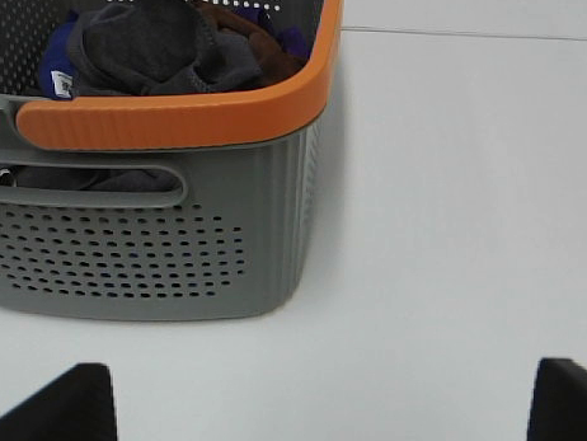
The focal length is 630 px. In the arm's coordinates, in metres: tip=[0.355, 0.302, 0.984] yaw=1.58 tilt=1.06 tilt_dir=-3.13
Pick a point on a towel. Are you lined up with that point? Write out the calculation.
Towel: pixel (153, 50)
Going straight down, the gripper lands: below the image
Error right in the image ≈ -0.122 m
Error up in the image ≈ 0.353 m
Image right, in the arm's axes = (cos(yaw), sin(yaw)) = (cos(1.58), sin(1.58)) = (-0.009, 1.000)
Image up, in the arm's axes = (-sin(yaw), cos(yaw)) = (-1.000, -0.009)
Move = error right · image right + error up · image up = -0.122 · (-0.009, 1.000) + 0.353 · (-1.000, -0.009) = (-0.352, -0.125) m
Goal = tip + move = (0.355, 0.302) + (-0.352, -0.125) = (0.003, 0.177) m
Length of the move = √((-0.352)² + (-0.125)²) = 0.374 m
Lined up (within 0.02 m)? 0.374 ≥ 0.02, so no
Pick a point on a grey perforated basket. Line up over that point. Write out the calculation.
Grey perforated basket: pixel (134, 249)
Going straight down, the gripper lands: below the image
Error right in the image ≈ -0.105 m
Error up in the image ≈ 0.176 m
Image right, in the arm's axes = (cos(yaw), sin(yaw)) = (cos(1.58), sin(1.58)) = (-0.009, 1.000)
Image up, in the arm's axes = (-sin(yaw), cos(yaw)) = (-1.000, -0.009)
Move = error right · image right + error up · image up = -0.105 · (-0.009, 1.000) + 0.176 · (-1.000, -0.009) = (-0.175, -0.107) m
Goal = tip + move = (0.355, 0.302) + (-0.175, -0.107) = (0.180, 0.195) m
Length of the move = √((-0.175)² + (-0.107)²) = 0.205 m
Lined up before the move (within 0.02 m)? 0.205 ≥ 0.02, so no
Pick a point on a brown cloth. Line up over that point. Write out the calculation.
Brown cloth: pixel (254, 40)
Going straight down, the gripper lands: below the image
Error right in the image ≈ -0.051 m
Error up in the image ≈ 0.404 m
Image right, in the arm's axes = (cos(yaw), sin(yaw)) = (cos(1.58), sin(1.58)) = (-0.009, 1.000)
Image up, in the arm's axes = (-sin(yaw), cos(yaw)) = (-1.000, -0.009)
Move = error right · image right + error up · image up = -0.051 · (-0.009, 1.000) + 0.404 · (-1.000, -0.009) = (-0.404, -0.055) m
Goal = tip + move = (0.355, 0.302) + (-0.404, -0.055) = (-0.049, 0.247) m
Length of the move = √((-0.404)² + (-0.055)²) = 0.408 m
Lined up before the move (within 0.02 m)? 0.408 ≥ 0.02, so no
